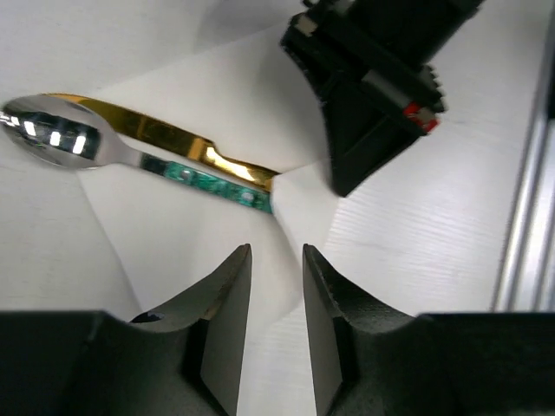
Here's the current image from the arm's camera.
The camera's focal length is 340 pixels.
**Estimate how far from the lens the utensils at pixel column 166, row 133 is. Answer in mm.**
231

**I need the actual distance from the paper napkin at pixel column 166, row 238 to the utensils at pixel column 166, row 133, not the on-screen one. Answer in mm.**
72

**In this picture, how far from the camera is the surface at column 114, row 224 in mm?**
227

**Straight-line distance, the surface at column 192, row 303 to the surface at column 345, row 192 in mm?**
192

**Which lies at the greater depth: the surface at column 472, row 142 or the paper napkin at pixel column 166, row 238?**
surface at column 472, row 142

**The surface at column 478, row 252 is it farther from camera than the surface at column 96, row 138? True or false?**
True

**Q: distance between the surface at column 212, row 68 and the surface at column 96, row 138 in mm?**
91

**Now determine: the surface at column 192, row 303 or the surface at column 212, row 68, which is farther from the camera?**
surface at column 212, row 68

